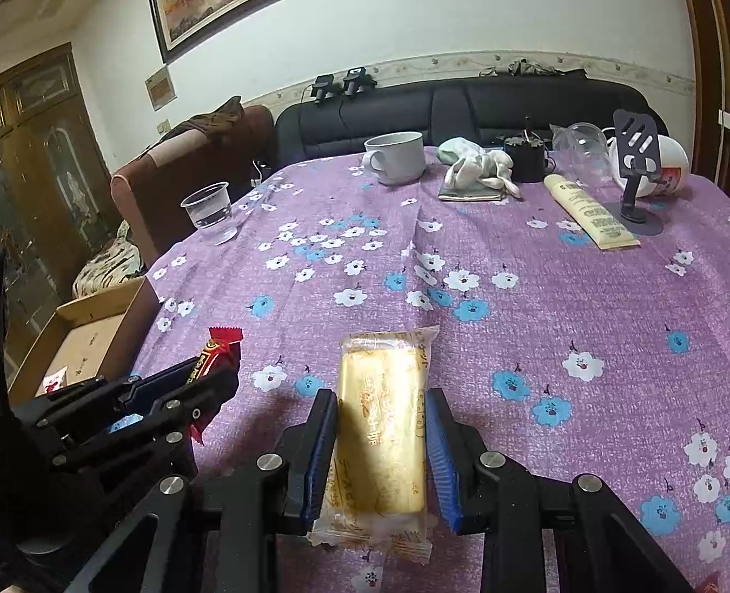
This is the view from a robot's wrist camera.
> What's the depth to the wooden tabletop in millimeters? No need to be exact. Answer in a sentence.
This photo doesn't show any wooden tabletop.
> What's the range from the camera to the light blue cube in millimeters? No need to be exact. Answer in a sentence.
I can't see the light blue cube here.
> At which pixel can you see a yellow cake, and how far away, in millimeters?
(383,427), 114 millimetres
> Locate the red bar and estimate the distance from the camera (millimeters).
(218,349), 175 millimetres
